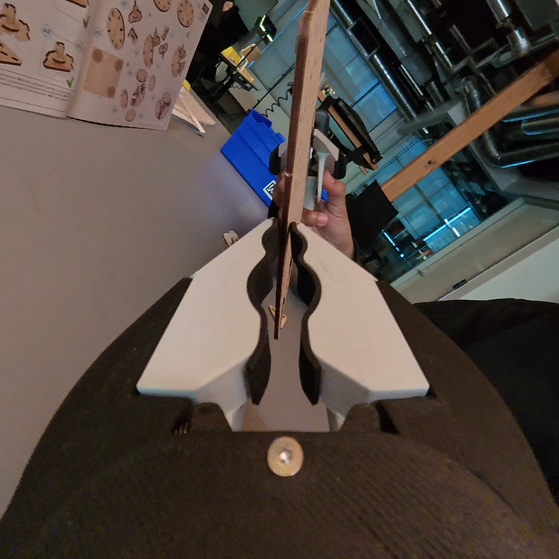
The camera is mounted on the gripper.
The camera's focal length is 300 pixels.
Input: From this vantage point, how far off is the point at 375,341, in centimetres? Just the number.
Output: 7.6
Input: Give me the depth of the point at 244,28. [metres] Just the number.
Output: 2.058
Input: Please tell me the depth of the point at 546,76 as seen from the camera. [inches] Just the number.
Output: 90.5
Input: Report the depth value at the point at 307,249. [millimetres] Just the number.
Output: 110
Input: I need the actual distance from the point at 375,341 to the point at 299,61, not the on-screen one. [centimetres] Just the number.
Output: 9.3
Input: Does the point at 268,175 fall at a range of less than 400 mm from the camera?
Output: no
